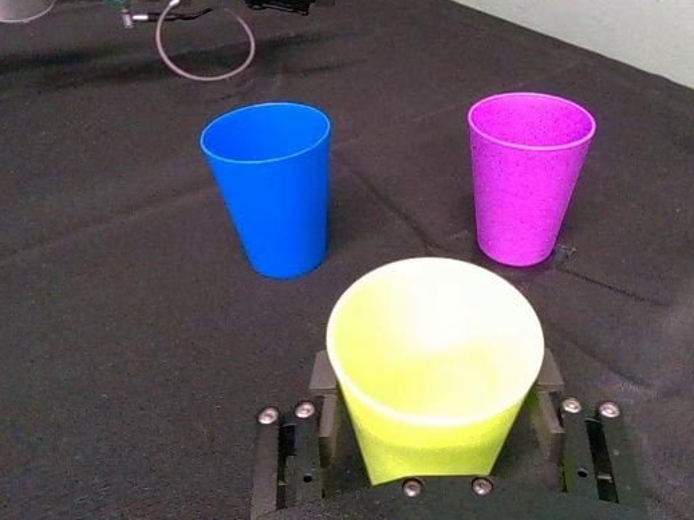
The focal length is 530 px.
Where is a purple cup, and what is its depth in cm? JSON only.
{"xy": [529, 178], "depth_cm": 25.6}
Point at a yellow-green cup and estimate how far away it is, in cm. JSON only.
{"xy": [436, 346], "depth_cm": 18.7}
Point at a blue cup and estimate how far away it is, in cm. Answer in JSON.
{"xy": [276, 192], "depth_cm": 25.1}
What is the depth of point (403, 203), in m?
0.352
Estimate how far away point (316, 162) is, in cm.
25.6
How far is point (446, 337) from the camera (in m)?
0.186
